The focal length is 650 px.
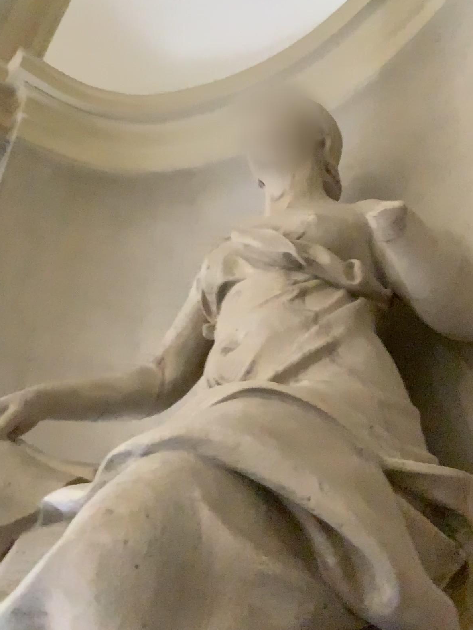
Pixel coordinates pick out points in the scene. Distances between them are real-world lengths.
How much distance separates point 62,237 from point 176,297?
76cm

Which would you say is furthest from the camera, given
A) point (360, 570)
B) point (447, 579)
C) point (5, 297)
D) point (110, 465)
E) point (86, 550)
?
point (5, 297)

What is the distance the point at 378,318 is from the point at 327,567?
1.43 metres

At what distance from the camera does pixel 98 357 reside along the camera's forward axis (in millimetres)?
3193

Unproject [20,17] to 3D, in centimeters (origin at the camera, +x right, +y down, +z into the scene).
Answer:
(-140, -193, 423)

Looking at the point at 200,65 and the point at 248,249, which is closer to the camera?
the point at 248,249

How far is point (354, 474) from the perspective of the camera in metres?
1.19

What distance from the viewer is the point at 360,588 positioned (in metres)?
1.03

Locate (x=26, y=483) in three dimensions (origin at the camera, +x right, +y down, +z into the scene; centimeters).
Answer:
(-52, 42, 162)

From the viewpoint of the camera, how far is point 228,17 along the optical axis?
14.1ft

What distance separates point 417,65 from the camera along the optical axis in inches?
118

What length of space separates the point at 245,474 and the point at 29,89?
3494 mm

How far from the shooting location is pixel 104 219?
3.69 meters

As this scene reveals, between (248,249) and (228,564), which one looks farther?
(248,249)

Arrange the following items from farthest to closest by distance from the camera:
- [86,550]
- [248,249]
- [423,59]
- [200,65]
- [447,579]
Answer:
[200,65] > [423,59] > [248,249] > [447,579] > [86,550]

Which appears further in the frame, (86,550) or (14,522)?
(14,522)

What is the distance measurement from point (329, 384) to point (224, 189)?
93.7 inches

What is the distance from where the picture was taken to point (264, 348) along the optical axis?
1.75 m

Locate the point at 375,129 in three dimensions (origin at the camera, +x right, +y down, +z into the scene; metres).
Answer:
(0.67, -0.90, 3.10)

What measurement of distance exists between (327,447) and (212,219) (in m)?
2.50

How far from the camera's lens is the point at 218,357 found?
1837 millimetres

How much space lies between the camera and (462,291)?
1.79 m

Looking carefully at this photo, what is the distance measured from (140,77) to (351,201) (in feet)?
6.95
